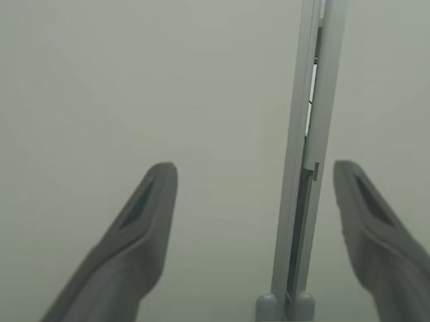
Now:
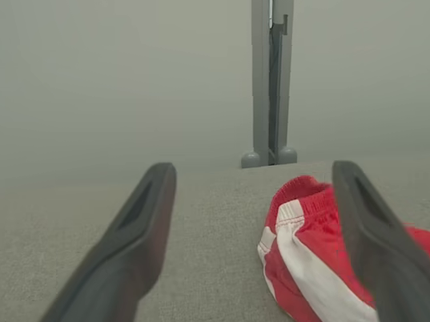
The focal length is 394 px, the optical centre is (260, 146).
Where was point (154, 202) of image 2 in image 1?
on the gripper
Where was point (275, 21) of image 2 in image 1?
[306, 166]
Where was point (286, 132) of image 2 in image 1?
[306, 278]
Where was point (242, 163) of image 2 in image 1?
[257, 308]
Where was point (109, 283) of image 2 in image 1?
on the gripper
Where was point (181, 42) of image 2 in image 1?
[215, 176]
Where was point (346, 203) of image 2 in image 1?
on the gripper
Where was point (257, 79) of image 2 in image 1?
[283, 219]
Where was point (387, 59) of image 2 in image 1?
[413, 214]
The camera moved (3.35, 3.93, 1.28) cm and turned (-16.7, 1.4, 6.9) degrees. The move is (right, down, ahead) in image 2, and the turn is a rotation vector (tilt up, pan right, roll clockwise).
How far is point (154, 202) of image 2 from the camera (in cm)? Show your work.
Match in image 1: it moves with the camera, so can't triangulate
Estimated depth ≈ 8.9 cm
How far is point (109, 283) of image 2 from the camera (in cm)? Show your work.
Match in image 1: it moves with the camera, so can't triangulate
Estimated depth ≈ 7.0 cm
